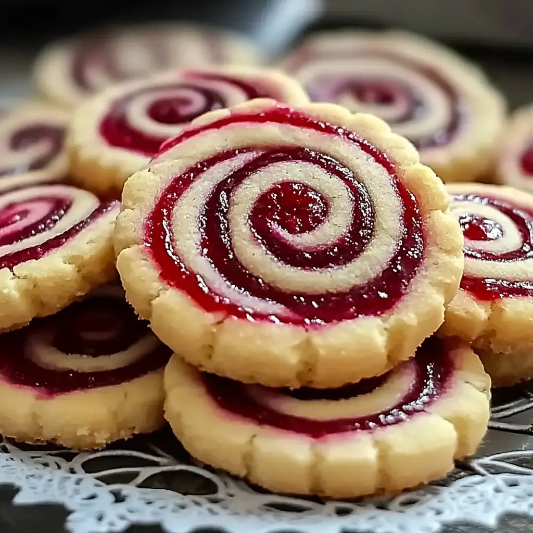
The shortbread cookie at (288, 245) sits 219 millimeters from the camera.
The depth of the point at (201, 417) is 211 millimeters.
The point at (186, 147) appears at a camera distance of 234 millimeters.
Straight-line distance, the shortbread cookie at (288, 245) to the point at (30, 156): 97 millimeters.
In this image, the depth of the point at (328, 441) is roughly 206 millimeters.
The point at (186, 147) and the point at (201, 417) sit about 54 millimeters from each other.
